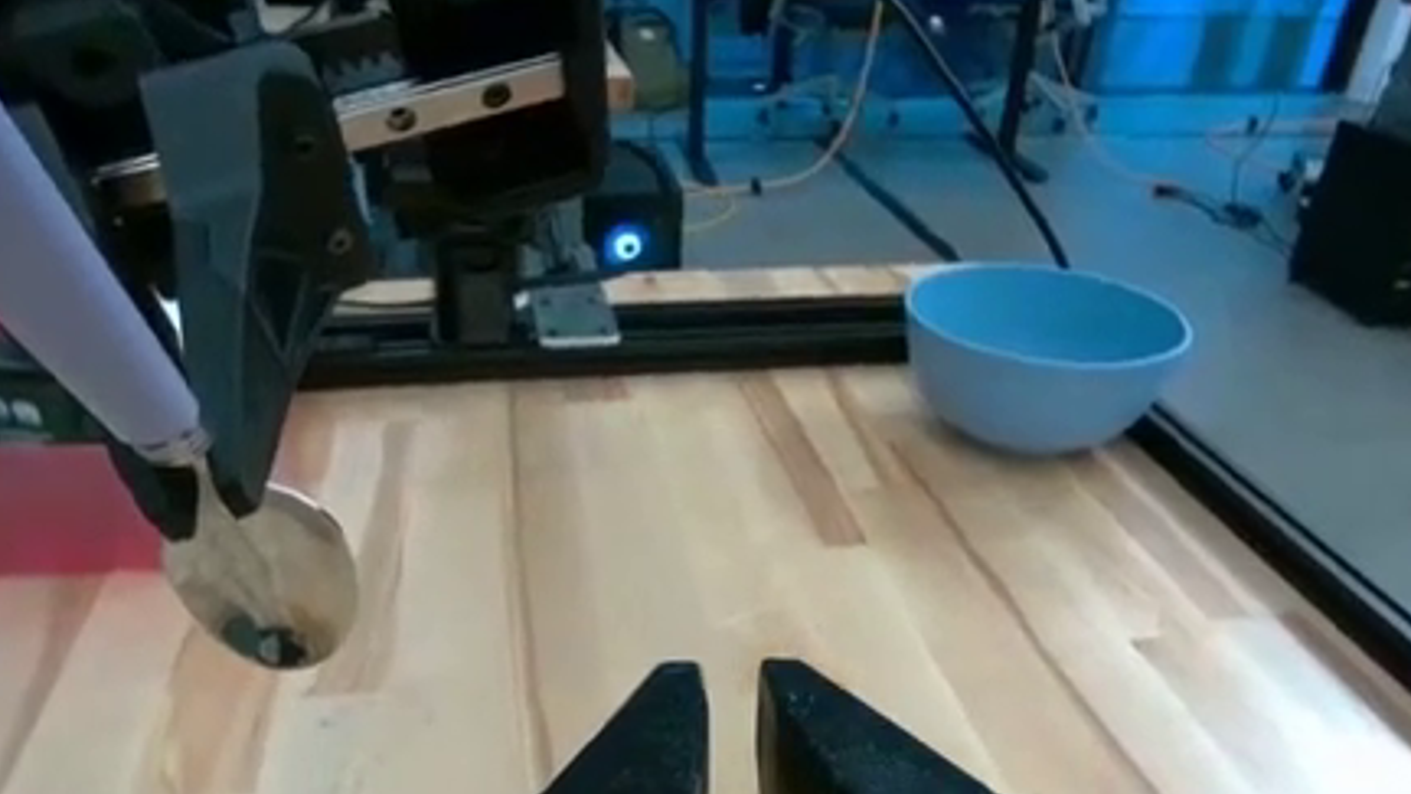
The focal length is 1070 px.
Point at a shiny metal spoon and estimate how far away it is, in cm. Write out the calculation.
Location: (259, 573)
Endpoints: (190, 536), (355, 615)
Span in pixels = √((355 - 190)² + (615 - 536)²) = 183 px
Physical span ≈ 3.3 cm
Depth = focal length · physical span / span in pixels = 1070 · 3.3 / 183 = 19.3 cm
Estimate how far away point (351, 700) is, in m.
0.410
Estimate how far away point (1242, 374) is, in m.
2.748
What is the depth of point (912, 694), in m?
0.420
